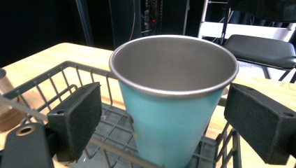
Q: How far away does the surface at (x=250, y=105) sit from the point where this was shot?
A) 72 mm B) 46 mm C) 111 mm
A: A) 72 mm
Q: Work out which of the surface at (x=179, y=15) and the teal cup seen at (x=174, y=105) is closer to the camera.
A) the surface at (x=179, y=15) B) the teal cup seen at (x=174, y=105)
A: B) the teal cup seen at (x=174, y=105)
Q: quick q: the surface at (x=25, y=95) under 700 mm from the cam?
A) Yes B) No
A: A) Yes
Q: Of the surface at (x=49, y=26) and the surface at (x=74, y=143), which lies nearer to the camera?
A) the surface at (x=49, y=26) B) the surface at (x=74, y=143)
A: B) the surface at (x=74, y=143)
